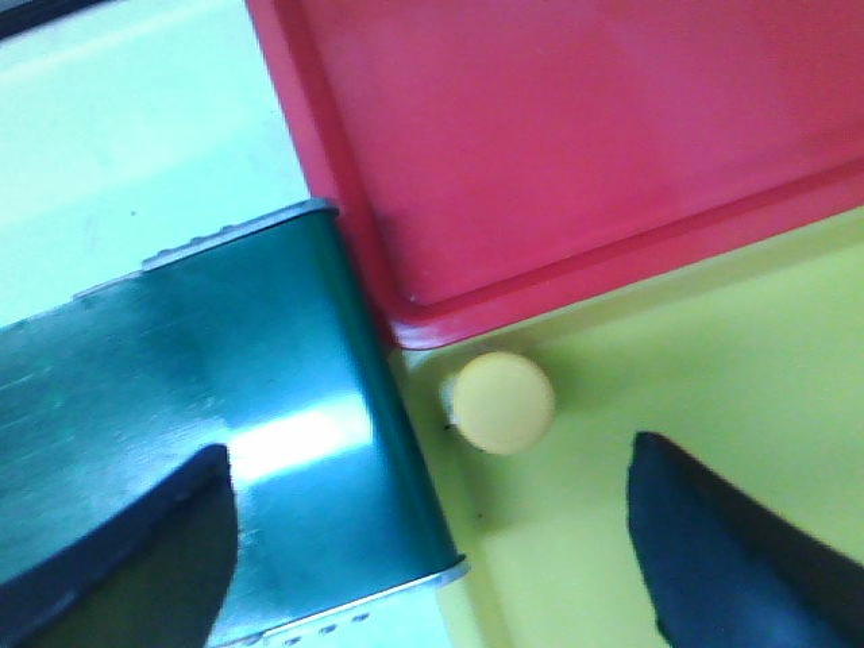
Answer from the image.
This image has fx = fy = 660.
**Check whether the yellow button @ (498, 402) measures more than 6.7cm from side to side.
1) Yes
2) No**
2

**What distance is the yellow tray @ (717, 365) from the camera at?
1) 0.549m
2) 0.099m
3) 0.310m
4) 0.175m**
3

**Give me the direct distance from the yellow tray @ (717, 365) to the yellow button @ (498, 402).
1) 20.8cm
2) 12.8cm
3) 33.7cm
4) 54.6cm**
2

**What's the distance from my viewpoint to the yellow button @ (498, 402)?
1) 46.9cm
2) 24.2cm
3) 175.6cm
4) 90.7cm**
2

